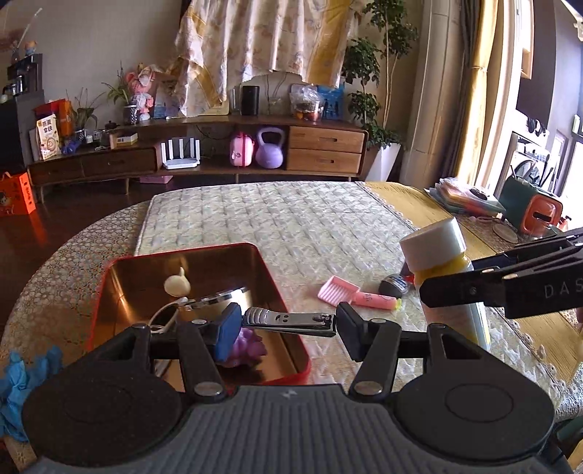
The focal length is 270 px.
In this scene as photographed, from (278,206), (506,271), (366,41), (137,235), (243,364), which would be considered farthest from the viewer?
(366,41)

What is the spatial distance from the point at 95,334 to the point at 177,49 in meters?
1.80

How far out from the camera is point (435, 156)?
1.69m

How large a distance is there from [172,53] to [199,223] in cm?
162.9

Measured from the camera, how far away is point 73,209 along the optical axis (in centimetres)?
141.6

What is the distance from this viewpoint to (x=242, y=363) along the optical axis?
22.5 cm

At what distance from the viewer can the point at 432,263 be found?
0.15 metres

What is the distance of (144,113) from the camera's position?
1.56 m

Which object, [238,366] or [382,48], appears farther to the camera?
[382,48]

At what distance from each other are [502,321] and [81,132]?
7.911 feet

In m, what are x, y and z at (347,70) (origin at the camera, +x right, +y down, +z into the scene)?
(0.395, -1.152, 1.533)

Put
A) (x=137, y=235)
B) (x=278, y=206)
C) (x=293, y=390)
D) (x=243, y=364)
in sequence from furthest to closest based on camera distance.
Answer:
(x=278, y=206)
(x=137, y=235)
(x=243, y=364)
(x=293, y=390)

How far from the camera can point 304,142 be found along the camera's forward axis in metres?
1.63

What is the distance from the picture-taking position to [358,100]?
1.70 m

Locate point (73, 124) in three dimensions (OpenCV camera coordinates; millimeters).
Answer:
(-1667, -917, 1466)

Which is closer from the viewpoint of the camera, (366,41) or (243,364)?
(243,364)

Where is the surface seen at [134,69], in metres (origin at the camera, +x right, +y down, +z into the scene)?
(-1.084, -1.219, 1.402)

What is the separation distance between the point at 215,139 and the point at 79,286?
68.65 inches

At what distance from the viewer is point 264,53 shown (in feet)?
4.79

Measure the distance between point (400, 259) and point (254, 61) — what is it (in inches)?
65.44

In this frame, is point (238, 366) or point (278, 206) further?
point (278, 206)

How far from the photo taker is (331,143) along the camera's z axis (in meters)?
1.66

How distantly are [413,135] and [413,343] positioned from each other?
203.2cm
